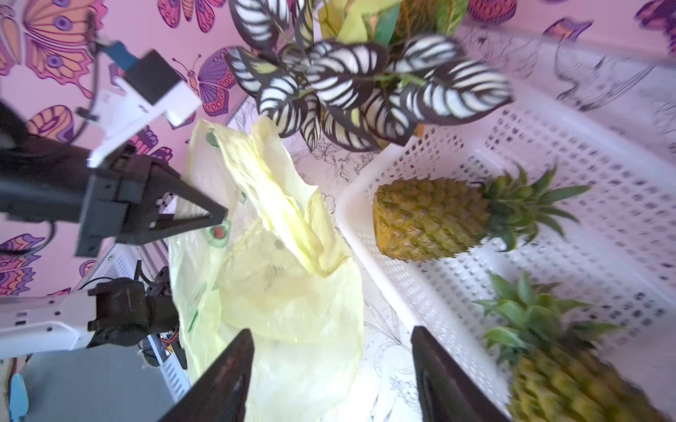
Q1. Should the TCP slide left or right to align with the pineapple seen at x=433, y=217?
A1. right

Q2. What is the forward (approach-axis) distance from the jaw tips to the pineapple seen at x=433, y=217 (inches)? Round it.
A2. roughly 7 in

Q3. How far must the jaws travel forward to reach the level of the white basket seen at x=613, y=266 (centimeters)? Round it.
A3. roughly 16 cm

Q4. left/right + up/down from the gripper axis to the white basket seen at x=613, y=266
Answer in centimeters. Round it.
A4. right 33 cm, down 9 cm

